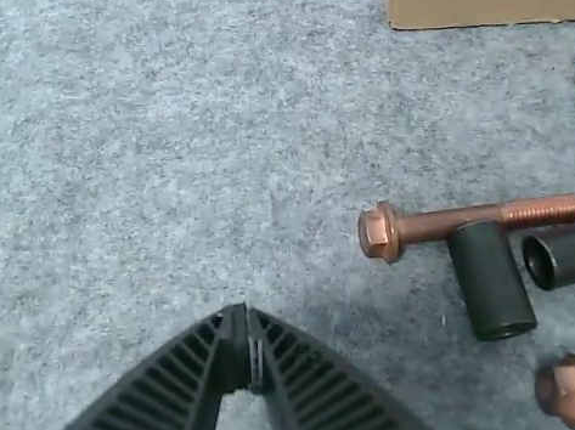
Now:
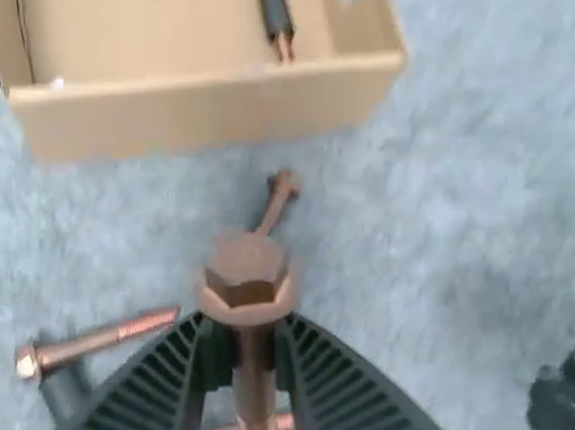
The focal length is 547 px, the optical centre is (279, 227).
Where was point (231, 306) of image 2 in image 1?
moved
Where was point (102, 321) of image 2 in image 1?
[458, 207]
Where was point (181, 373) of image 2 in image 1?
on the gripper
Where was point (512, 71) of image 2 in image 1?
out of view
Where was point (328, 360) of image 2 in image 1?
on the gripper
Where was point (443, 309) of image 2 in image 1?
out of view
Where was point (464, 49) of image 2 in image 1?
out of view
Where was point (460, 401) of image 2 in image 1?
out of view
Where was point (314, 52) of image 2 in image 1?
out of view
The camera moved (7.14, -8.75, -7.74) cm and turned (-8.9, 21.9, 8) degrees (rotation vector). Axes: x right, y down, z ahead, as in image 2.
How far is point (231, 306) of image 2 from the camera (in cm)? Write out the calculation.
Same point in image 1: it moved, so can't triangulate
Depth by eye ≈ 11.2 cm
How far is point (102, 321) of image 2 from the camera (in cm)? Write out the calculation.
Same point in image 1: (458, 207)
Lens distortion: small
Corrected for the turn = (458, 207) rotated by (8.9, -21.9, -8) degrees = (234, 113)
Parallax in y = 113 - 321 = -208 px
Pixels from centre = 113 - 227 = -114 px
Depth = (focal length · move down - pixels from centre · move ahead) / parallax = (547 · (-8.75) - (-114) · (-7.74)) / (-208) = (-4786.25 - 882.36) / (-208) = -5668.61 / (-208) = 27.3 cm
